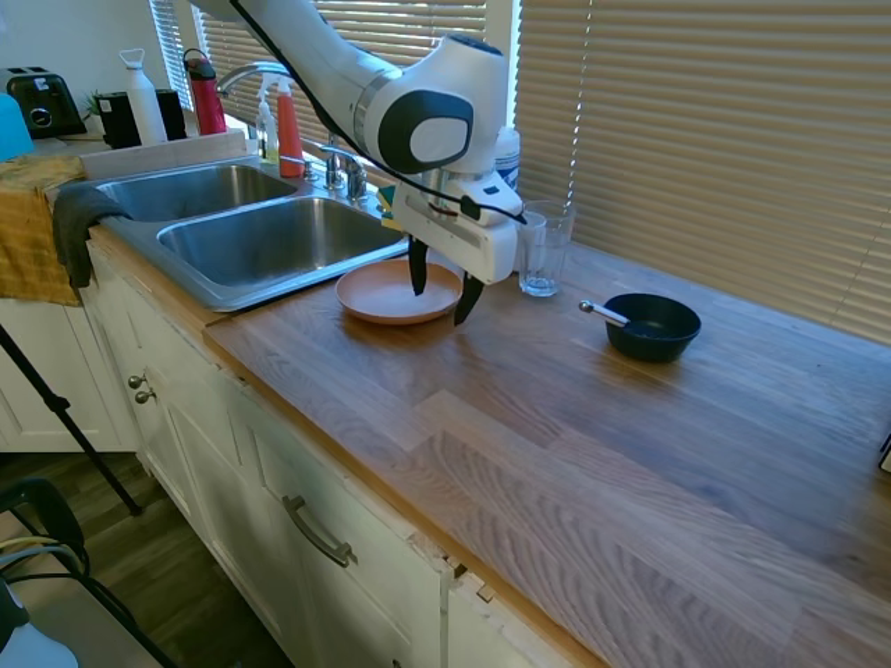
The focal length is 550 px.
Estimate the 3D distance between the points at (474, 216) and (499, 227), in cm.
3.3
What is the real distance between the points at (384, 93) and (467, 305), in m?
0.293
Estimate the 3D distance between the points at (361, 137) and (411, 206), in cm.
17.7
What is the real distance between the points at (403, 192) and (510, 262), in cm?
18.1
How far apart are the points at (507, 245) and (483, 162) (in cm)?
9.8
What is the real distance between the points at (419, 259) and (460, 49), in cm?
28.7
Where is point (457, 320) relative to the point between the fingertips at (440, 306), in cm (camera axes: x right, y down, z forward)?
2.3, 2.1, -3.6
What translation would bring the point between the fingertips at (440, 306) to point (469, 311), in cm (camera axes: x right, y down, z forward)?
4.0, 0.8, -3.7
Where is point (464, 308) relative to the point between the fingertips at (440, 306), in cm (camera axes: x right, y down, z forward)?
3.2, 0.5, -5.5
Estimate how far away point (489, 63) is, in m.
0.550
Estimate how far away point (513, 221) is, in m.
0.645
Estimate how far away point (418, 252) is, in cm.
75.7
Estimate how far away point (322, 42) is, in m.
0.546
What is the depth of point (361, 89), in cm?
54.3
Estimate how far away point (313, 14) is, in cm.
52.6
